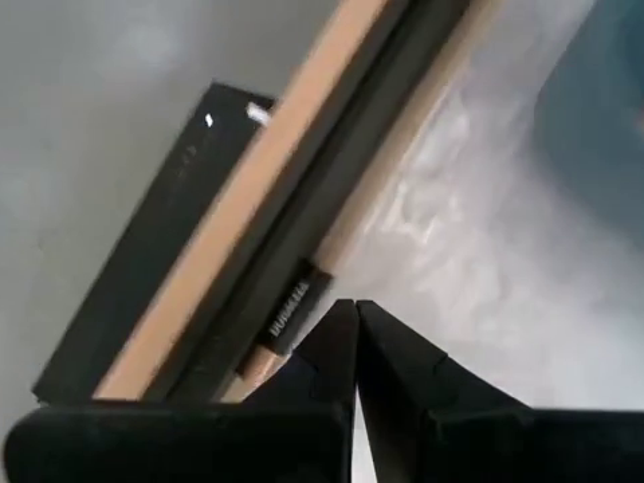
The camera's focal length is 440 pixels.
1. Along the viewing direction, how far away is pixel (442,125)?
13.8 centimeters.
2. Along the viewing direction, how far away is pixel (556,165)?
13.5 centimeters.
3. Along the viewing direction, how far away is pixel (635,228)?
13.1 centimeters.
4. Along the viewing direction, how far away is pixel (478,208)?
13.6 centimeters.
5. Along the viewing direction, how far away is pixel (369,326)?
8.8 centimeters.
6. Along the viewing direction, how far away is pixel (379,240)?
13.8 centimeters.
